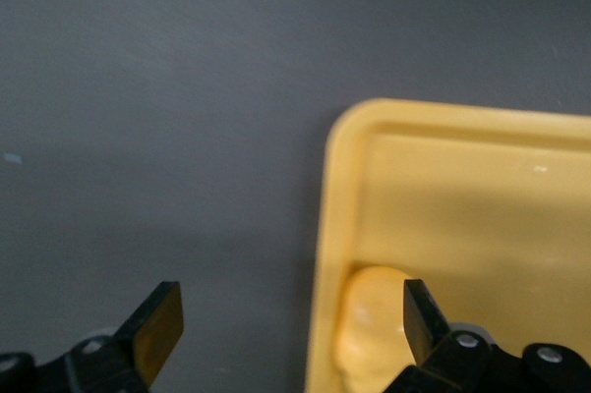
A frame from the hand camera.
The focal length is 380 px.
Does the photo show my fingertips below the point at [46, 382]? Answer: no
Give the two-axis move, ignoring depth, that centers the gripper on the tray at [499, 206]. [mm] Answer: right: 144, then up: 18
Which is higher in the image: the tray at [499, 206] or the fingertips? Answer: the tray at [499, 206]
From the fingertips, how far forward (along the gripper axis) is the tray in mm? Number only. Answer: 118
